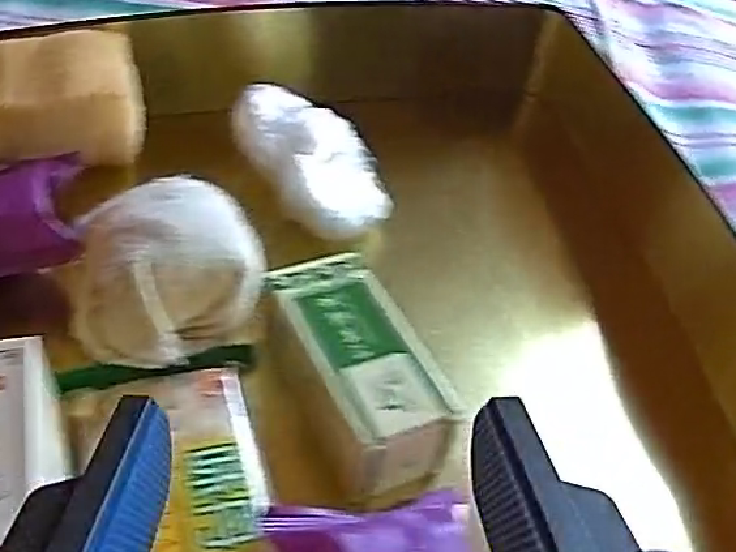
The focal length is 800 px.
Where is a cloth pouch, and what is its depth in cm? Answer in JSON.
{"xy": [176, 286], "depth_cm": 22.3}
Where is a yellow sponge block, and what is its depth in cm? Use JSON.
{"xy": [51, 102], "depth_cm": 27.9}
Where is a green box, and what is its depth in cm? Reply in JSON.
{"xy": [368, 368], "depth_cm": 22.5}
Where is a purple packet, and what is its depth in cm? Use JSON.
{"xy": [4, 214], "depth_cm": 26.0}
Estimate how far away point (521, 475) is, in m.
0.10
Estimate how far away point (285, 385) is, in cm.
24.9
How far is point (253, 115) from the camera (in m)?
0.30
